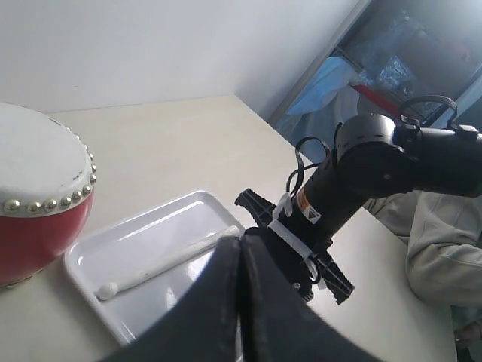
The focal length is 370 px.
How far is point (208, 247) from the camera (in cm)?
47.2
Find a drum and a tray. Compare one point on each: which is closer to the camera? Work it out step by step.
Drum: at (47, 169), depth ≈ 28.0 cm
Tray: at (109, 254), depth ≈ 38.5 cm
Depths: 28.0 < 38.5
Closer to the camera: drum
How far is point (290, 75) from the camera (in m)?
1.279
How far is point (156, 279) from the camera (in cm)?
39.5
